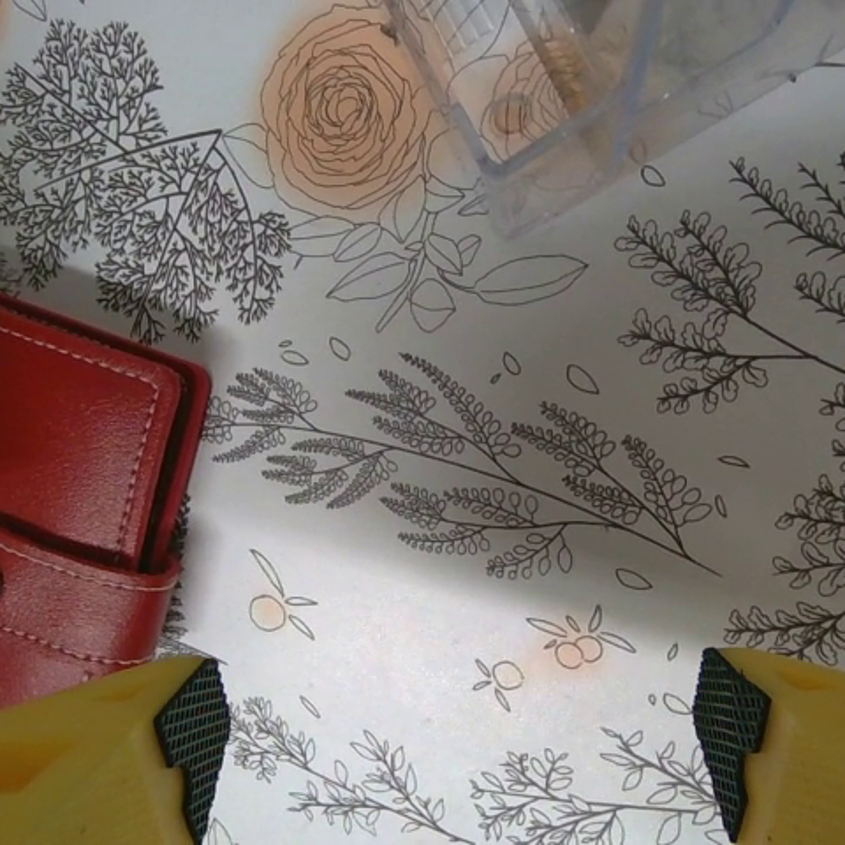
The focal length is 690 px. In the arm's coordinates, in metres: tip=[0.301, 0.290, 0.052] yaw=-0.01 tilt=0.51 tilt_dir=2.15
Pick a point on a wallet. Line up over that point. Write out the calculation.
Wallet: pixel (30, 581)
Spot straight below the gripper: (518, 605)
Gap right in the image ≈ -0.096 m
Gap up in the image ≈ 0.004 m
Image right, in the arm's axes = (cos(yaw), sin(yaw)) = (cos(-0.01), sin(-0.01)) = (1.000, -0.010)
Image up, in the arm's axes = (-sin(yaw), cos(yaw)) = (0.010, 1.000)
Move = gap right × image right + gap up × image up = -0.096 × (1.000, -0.010) + 0.004 × (0.010, 1.000) = (-0.096, 0.005) m
Target = tip + move = (0.301, 0.290) + (-0.096, 0.005) = (0.205, 0.295) m
Length of the move = √((-0.096)² + 0.005²) = 0.096 m
Lined up to begin with (within 0.02 m)? 0.096 ≥ 0.02, so no
